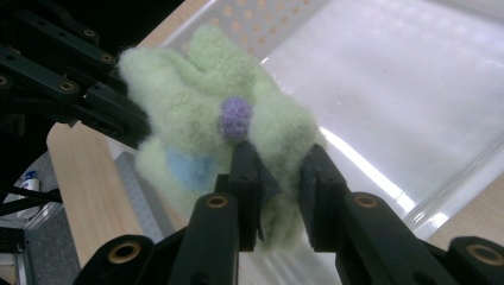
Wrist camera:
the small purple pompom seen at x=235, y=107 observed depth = 9.1 cm.
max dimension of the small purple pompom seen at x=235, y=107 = 1.5 cm.
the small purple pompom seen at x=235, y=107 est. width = 1.0 cm.
